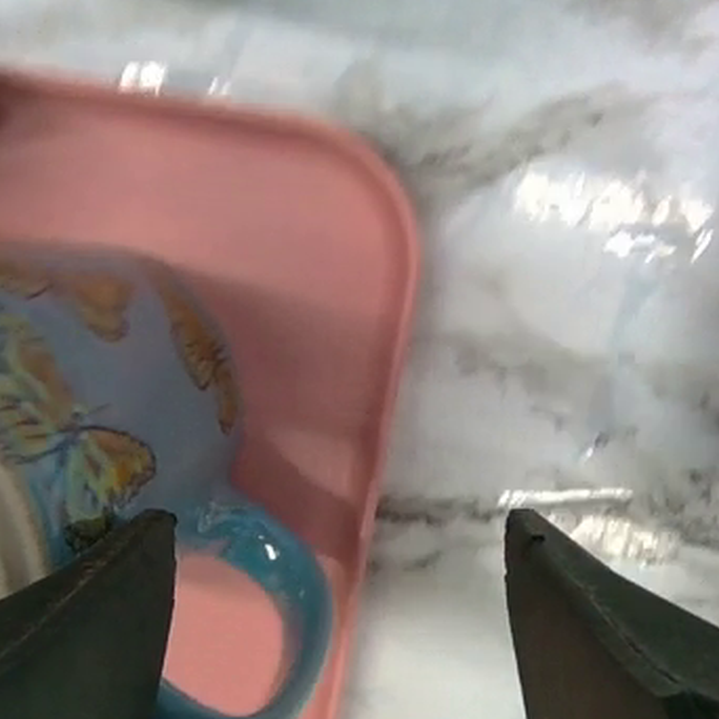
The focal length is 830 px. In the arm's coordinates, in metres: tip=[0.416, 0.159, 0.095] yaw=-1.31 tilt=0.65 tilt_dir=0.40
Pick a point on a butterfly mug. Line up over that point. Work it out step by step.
Butterfly mug: pixel (87, 362)
Going straight down, the gripper lands at: (375, 436)
Offset right in the image ≈ -0.044 m
Offset up in the image ≈ 0.030 m
Image right, in the arm's axes = (cos(yaw), sin(yaw)) = (cos(-1.31), sin(-1.31)) = (0.258, -0.966)
Image up, in the arm's axes = (-sin(yaw), cos(yaw)) = (0.966, 0.258)
Move = offset right * image right + offset up * image up = -0.044 * (0.258, -0.966) + 0.030 * (0.966, 0.258) = (0.018, 0.050) m
Goal = tip + move = (0.416, 0.159) + (0.018, 0.050) = (0.434, 0.209) m
Distance to move = sqrt(0.018^2 + 0.050^2) = 0.053 m
Lined up already (within 0.02 m)? 0.053 >= 0.02, so no
